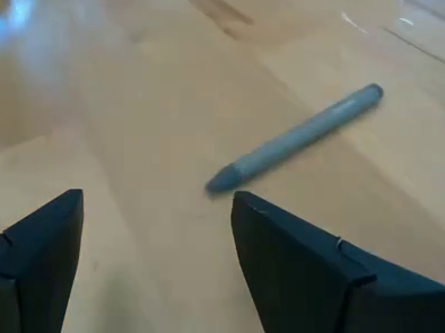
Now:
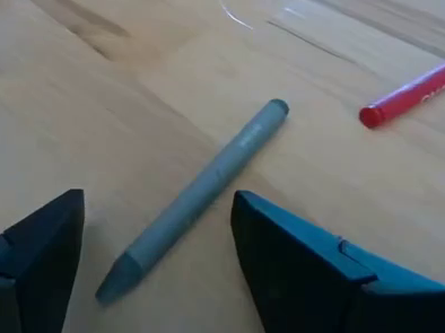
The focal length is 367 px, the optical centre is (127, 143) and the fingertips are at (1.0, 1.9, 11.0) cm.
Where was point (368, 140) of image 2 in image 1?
out of view
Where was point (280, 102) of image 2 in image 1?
[377, 87]
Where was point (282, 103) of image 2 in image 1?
[379, 88]
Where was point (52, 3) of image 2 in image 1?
out of view
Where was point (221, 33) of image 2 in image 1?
[337, 32]
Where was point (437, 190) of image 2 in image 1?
out of view
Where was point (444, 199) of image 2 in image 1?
out of view
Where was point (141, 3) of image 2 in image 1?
[269, 1]
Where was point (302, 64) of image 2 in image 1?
[405, 64]
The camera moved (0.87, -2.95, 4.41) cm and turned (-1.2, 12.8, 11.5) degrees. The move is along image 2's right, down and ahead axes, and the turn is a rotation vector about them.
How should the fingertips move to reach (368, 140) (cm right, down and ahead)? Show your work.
In image 1: out of view, so can't triangulate
Depth ~ 12.1 cm
Right of the camera = (x - centre x) * depth / focal length = (368 - 127) * 12.1 / 367 = 7.9 cm
Down from the camera = (y - centre y) * depth / focal length = (140 - 143) * 12.1 / 367 = -0.1 cm
Offset = (right, down, depth) - fingertips = (7.9, -0.1, 12.1) - (1.0, 1.9, 11.0) = (6.9, -2.0, 1.1) cm
If I closed now, would that point be between the fingertips? no
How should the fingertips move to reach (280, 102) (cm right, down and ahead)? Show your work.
In image 1: (377, 87)
Lens distortion: small
With the camera's turn undone = (377, 87) rotated by (1.2, -12.8, -11.5) degrees = (258, 50)
Parallax in y = 50 - 102 = -52 px
Pixels from centre = 50 - 143 = -93 px
Depth = (focal length * move down - pixels from centre * move ahead) / parallax = (367 * (-2.95) - (-93) * 4.41) / (-52) = (-1082.65 - (-410.13)) / (-52) = -672.52 / (-52) = 12.9 cm
Right of the camera = (x - centre x) * depth / focal length = (280 - 127) * 12.9 / 367 = 5.4 cm
Down from the camera = (y - centre y) * depth / focal length = (102 - 143) * 12.9 / 367 = -1.4 cm
Offset = (right, down, depth) - fingertips = (5.4, -1.4, 12.9) - (1.0, 1.9, 11.0) = (4.4, -3.3, 1.9) cm
If I closed now, would that point be between the fingertips? no
